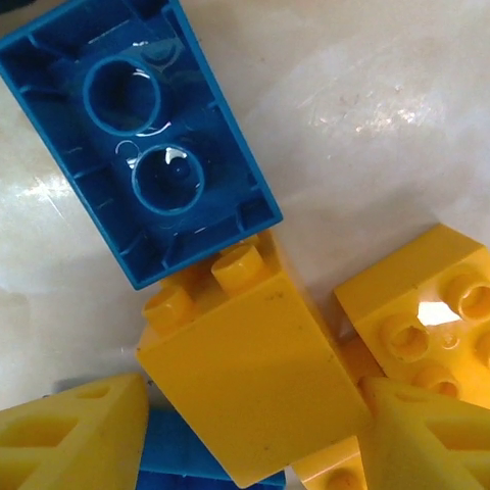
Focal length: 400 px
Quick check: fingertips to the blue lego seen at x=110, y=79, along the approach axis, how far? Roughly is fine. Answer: 1 centimetre
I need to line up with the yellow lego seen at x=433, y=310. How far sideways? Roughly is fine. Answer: right: 4 centimetres
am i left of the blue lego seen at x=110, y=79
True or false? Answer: false
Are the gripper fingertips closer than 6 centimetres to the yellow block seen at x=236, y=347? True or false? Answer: true
